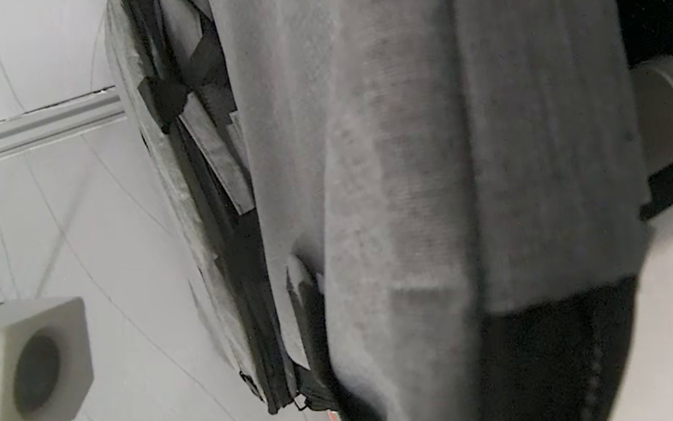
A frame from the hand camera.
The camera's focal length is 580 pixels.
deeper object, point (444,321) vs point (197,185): Point (197,185)
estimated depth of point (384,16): 62 millimeters
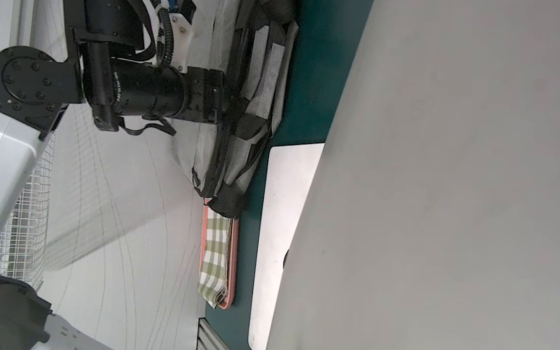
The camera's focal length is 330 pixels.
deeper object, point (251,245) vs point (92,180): Point (92,180)
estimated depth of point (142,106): 388 millimeters
